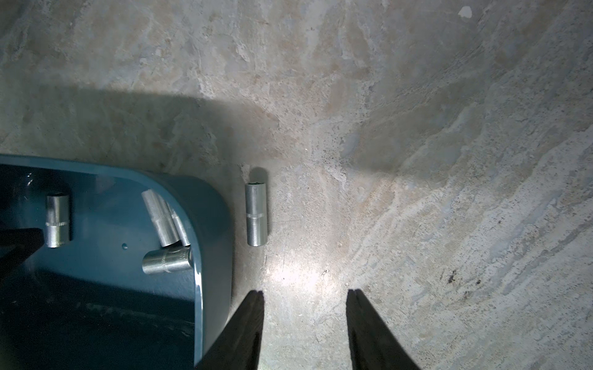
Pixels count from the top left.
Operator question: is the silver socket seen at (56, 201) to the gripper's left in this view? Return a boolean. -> True
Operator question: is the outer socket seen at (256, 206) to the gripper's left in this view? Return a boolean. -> True
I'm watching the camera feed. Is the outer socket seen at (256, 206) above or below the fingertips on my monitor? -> Above
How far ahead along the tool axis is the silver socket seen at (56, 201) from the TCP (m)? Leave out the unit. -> 0.094
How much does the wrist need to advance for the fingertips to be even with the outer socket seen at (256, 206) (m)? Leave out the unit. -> 0.082
